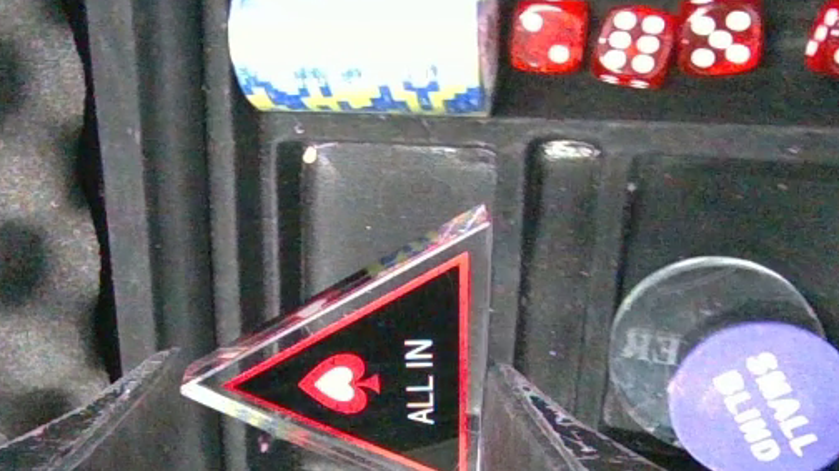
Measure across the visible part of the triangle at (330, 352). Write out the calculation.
True size ≈ 5.0 cm
Edges: (231, 347), (483, 360)
Size in pixels = √((483 - 231)² + (360 - 347)²) = 252 px
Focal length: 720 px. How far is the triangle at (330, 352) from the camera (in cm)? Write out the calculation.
Depth = focal length × true size / size in pixels = 720 × 5.0 / 252 = 14.3 cm
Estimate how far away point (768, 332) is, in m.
0.192
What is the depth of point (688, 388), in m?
0.203
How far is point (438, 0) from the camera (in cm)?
17.3
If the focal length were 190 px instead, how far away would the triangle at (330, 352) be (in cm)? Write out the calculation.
Depth = focal length × true size / size in pixels = 190 × 5.0 / 252 = 3.8 cm
